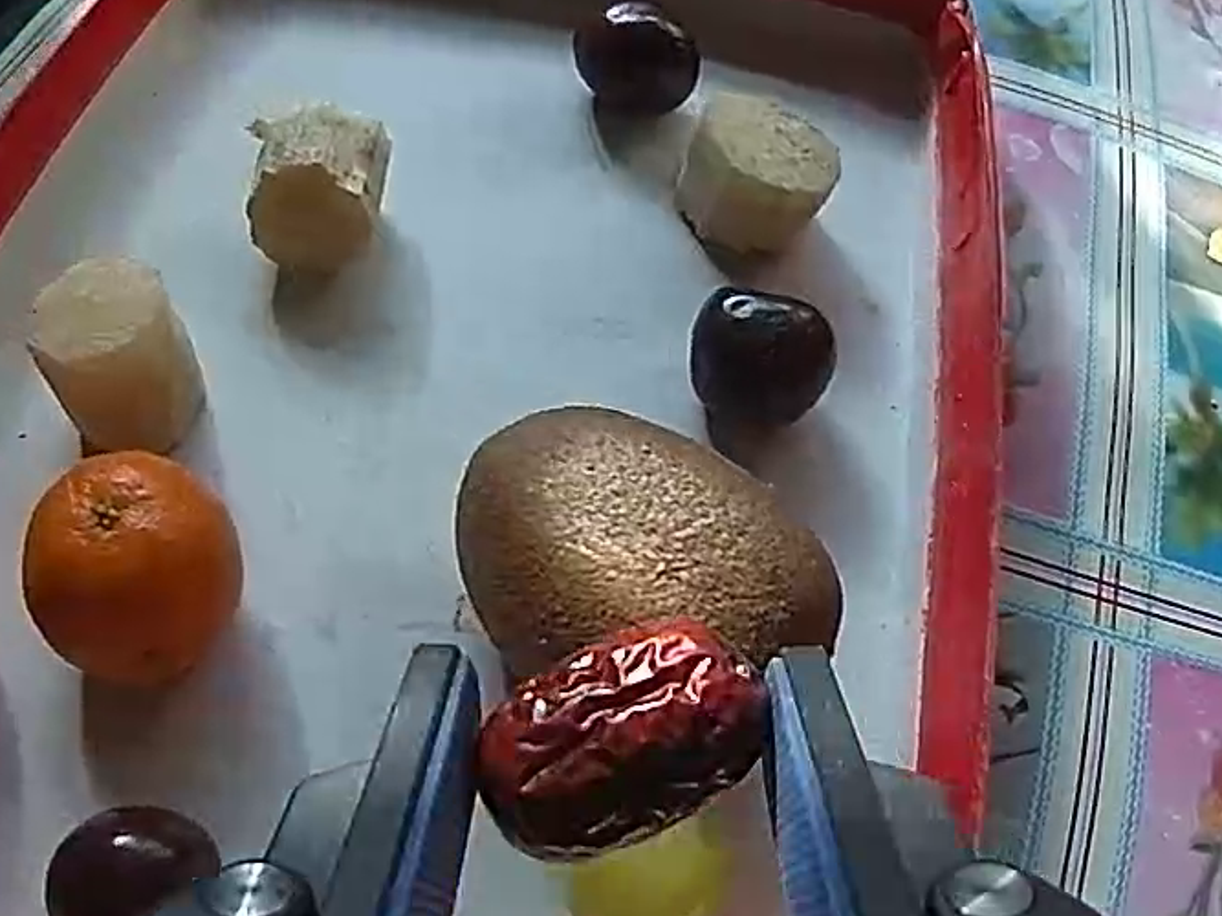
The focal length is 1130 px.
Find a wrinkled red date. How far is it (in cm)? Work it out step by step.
Location: (620, 739)
Edges: (492, 812), (758, 670)
Span in pixels = √((758 - 492)² + (812 - 670)²) = 302 px
Physical span ≈ 3.1 cm
Distance from the camera = focal length × physical span / span in pixels = 1130 × 3.1 / 302 = 11.6 cm
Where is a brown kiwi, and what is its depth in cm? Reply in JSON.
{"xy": [634, 552], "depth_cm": 15.7}
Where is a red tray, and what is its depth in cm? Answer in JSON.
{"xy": [973, 323], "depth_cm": 21.3}
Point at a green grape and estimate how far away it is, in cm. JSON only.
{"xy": [647, 885], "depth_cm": 14.8}
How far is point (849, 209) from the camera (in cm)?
25.7
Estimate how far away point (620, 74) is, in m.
0.253
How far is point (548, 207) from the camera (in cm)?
24.6
